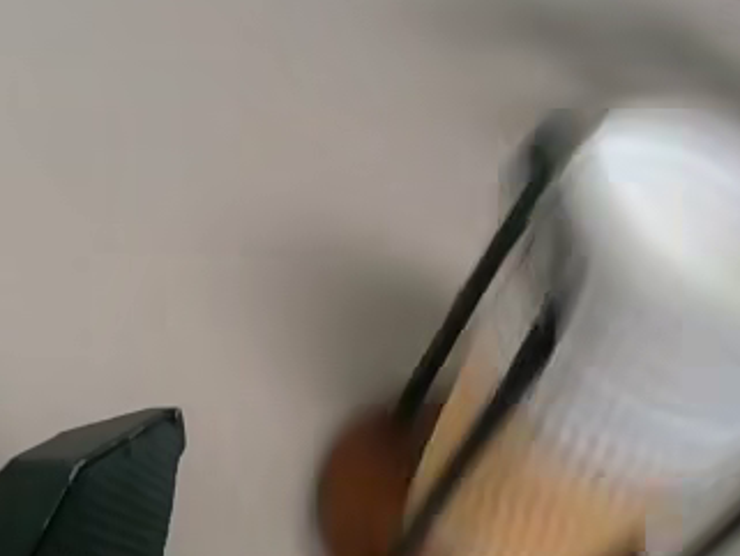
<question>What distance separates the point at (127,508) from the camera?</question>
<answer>3.3 inches</answer>
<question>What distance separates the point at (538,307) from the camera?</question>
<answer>7.2 inches</answer>
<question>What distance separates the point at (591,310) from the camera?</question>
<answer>6.9 inches</answer>
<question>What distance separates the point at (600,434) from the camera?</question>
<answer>7.5 inches</answer>
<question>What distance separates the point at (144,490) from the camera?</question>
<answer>3.5 inches</answer>
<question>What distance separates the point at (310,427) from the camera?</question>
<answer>10.9 inches</answer>
